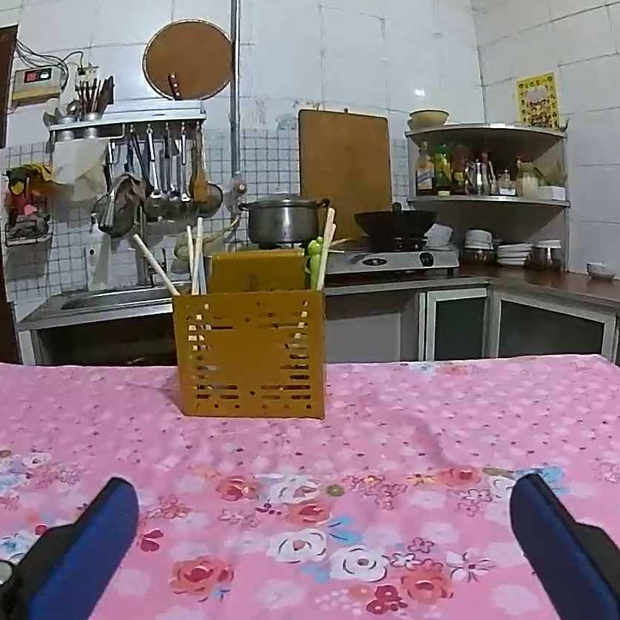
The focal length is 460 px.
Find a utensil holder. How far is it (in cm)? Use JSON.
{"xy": [248, 351], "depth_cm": 44.7}
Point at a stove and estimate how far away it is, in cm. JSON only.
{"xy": [355, 258], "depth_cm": 141.3}
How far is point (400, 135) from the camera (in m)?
1.939
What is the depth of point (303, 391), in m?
0.453
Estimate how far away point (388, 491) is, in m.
0.320
